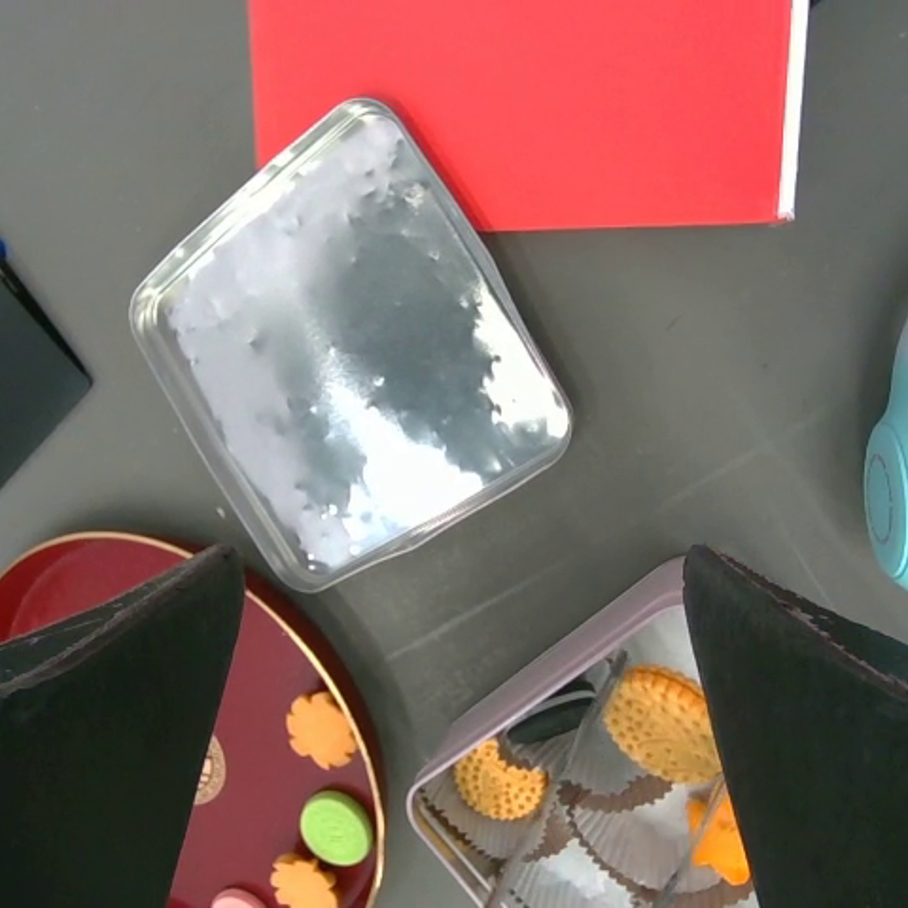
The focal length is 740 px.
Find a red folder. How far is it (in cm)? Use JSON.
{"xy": [558, 112], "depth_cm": 29.5}
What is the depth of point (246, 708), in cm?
43.3
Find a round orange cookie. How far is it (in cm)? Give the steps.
Pixel: (318, 727)
Endpoints: (304, 697), (333, 767)
Size in pixels = sqrt((333 - 304)^2 + (767 - 697)^2) = 76 px
True size ≈ 4.3 cm
Depth = focal length * true size / size in pixels = 740 * 4.3 / 76 = 41.9 cm
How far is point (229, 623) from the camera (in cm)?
14.1
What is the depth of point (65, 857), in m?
0.084
